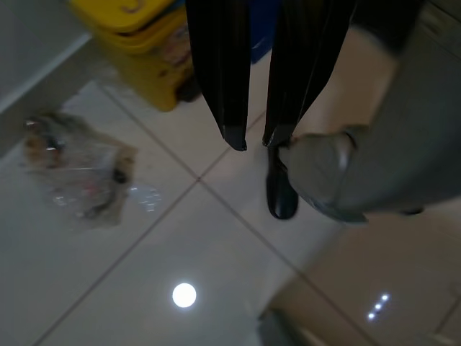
Input: So how far is the crumpled plastic bag from the yellow bin?
Output: 271 millimeters
Input: Planning a pinch grasp on the crumpled plastic bag: how wide is it?
Output: 216 millimeters
Input: Which has more distance from the camera: the crumpled plastic bag or the yellow bin?
Output: The crumpled plastic bag
